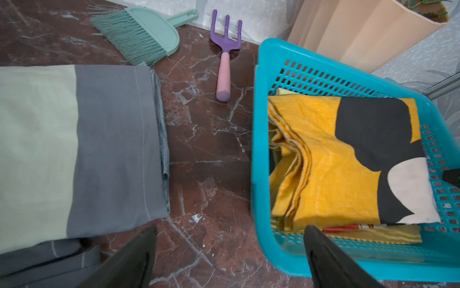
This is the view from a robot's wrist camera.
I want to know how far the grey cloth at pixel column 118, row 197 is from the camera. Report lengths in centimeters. 18.3
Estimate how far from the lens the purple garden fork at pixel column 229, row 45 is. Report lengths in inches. 13.6
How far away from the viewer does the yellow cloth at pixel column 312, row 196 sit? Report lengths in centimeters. 21.0
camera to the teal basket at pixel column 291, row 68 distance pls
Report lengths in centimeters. 25.0
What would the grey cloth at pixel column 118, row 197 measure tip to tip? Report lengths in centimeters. 20.5
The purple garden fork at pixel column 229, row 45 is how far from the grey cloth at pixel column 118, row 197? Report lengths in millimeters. 325
